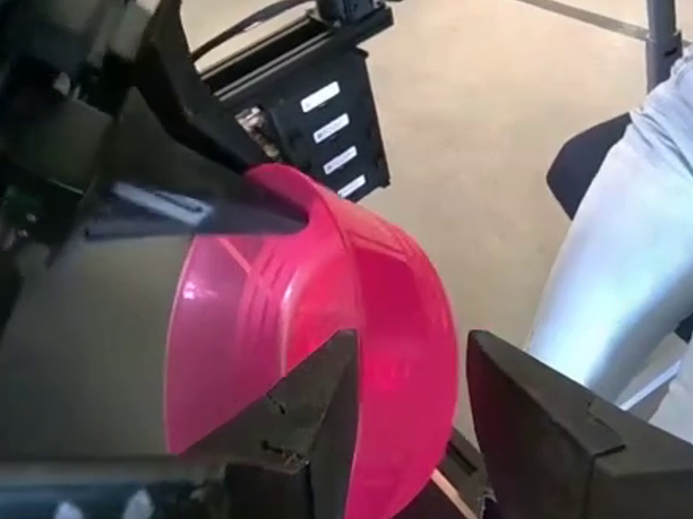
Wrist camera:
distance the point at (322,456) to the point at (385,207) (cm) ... 149
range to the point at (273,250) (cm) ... 18
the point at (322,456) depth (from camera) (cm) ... 7
